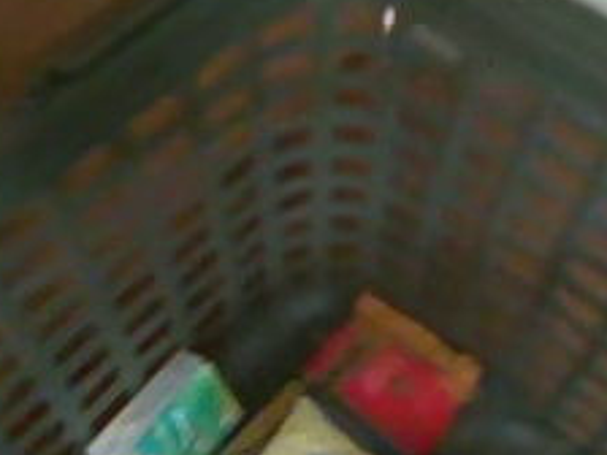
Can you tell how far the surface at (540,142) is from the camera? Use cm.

36.2cm

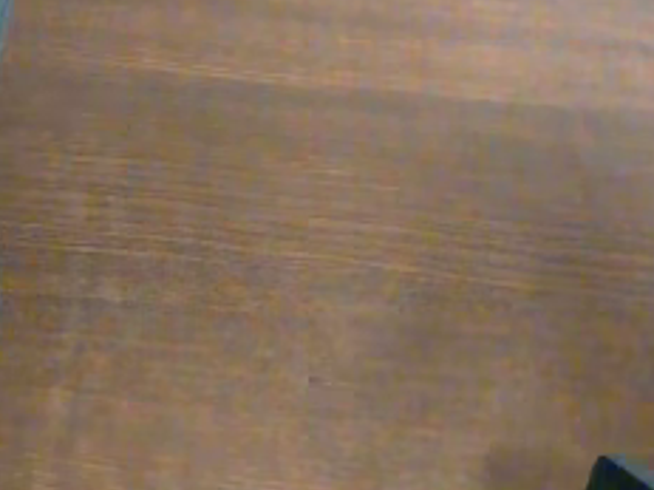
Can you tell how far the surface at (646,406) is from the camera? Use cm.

47.2cm

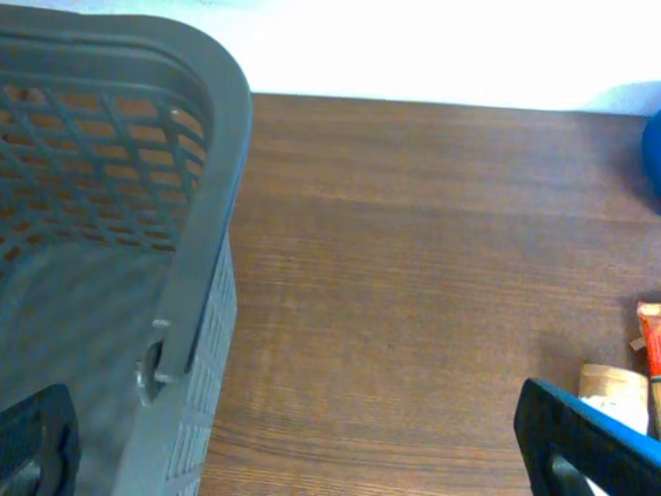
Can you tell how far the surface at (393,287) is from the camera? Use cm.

46.7cm

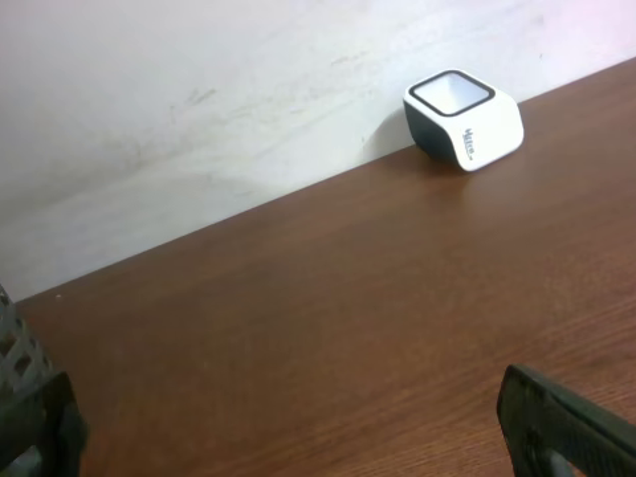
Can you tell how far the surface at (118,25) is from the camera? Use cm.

49.6cm

